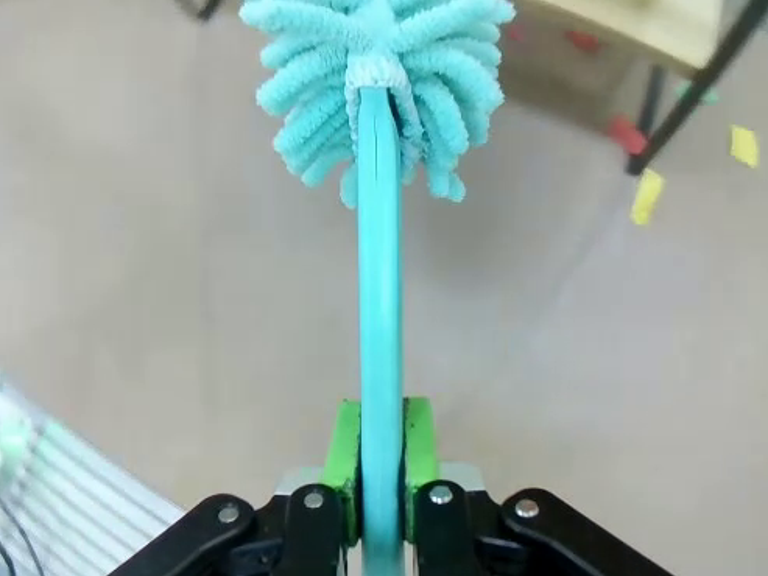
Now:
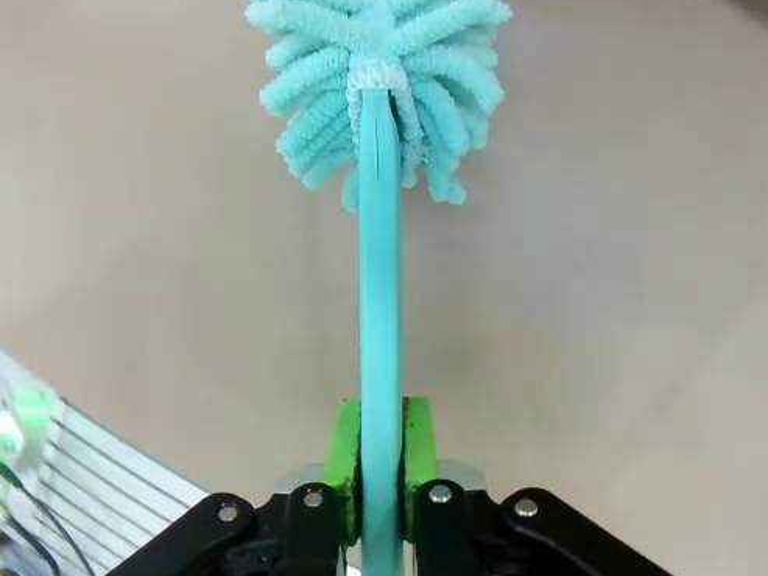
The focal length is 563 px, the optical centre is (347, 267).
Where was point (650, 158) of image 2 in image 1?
[441, 228]
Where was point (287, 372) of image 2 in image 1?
[185, 381]
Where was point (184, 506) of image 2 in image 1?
[124, 523]
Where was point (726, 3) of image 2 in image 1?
[514, 108]
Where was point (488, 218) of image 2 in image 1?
[320, 274]
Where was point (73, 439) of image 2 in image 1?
[43, 464]
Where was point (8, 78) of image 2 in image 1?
[19, 169]
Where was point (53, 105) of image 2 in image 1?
[49, 190]
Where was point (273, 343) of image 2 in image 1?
[177, 360]
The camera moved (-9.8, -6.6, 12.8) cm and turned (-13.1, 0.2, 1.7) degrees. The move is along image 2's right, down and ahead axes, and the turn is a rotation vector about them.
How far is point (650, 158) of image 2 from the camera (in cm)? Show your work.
In image 1: (441, 228)
Lens distortion: too large to triangulate
Estimated depth ≈ 27.0 cm
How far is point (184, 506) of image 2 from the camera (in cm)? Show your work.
In image 1: (124, 523)
Lens distortion: too large to triangulate
Estimated depth ≈ 50.5 cm
